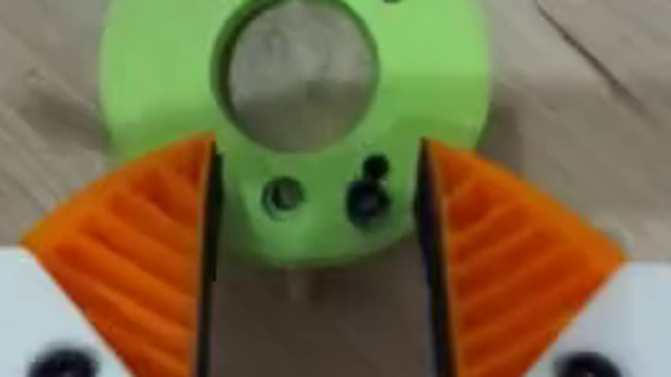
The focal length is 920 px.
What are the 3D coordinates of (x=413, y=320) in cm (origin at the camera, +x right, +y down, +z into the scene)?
(1.9, 3.2, 22.7)

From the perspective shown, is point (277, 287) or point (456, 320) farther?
point (277, 287)

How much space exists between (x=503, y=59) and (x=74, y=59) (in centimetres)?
10.7

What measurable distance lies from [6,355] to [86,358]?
0.039 feet

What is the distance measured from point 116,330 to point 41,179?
8.8 centimetres

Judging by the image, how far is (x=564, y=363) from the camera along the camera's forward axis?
142 mm

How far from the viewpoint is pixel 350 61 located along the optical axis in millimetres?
223

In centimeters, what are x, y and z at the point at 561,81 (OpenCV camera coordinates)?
(5.6, -2.7, 22.8)

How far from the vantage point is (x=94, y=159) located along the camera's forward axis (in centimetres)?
22.7

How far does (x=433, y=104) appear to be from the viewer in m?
0.207

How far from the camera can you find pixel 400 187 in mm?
214

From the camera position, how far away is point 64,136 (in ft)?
0.743

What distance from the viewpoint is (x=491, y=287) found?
16.2 cm

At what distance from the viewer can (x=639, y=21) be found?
0.749 ft

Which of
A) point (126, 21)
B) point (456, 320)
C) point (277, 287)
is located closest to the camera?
point (456, 320)

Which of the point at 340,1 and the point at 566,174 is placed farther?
the point at 566,174

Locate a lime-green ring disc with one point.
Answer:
[297,64]
